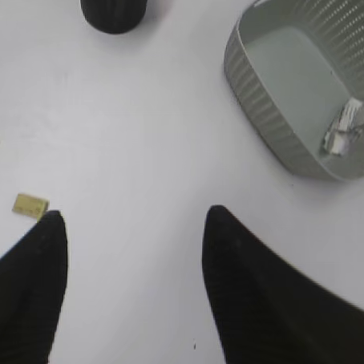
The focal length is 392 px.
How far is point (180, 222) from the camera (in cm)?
44.4
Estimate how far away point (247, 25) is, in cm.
43.2
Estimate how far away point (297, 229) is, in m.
0.455
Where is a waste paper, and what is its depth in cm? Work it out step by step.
Position in the image: (348, 125)
Edge pixels: (337, 116), (359, 136)
Span in pixels = sqrt((359 - 337)^2 + (136 - 116)^2) = 30 px
Actual span ≈ 3.3 cm
Depth = focal length * actual span / span in pixels = 392 * 3.3 / 30 = 43.1 cm
